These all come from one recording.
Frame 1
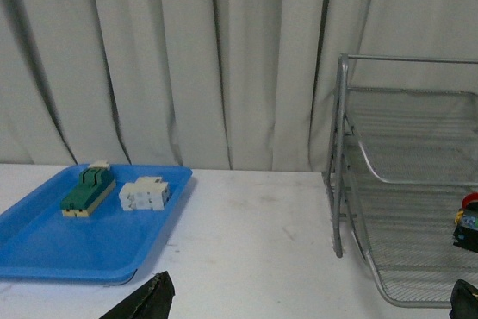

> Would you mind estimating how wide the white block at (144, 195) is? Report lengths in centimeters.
about 8.6 centimetres
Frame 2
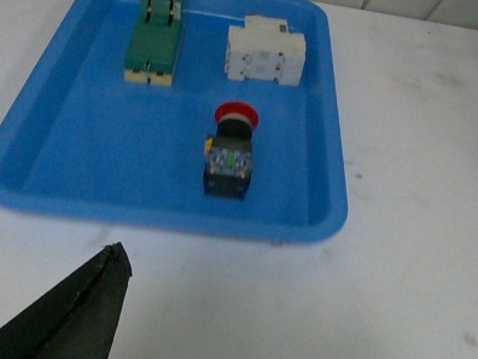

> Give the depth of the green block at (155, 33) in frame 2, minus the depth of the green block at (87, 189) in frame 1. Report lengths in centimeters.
-16.3 centimetres
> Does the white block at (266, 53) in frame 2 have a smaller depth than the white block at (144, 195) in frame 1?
yes
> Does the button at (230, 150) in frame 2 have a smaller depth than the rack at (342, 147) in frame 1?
yes
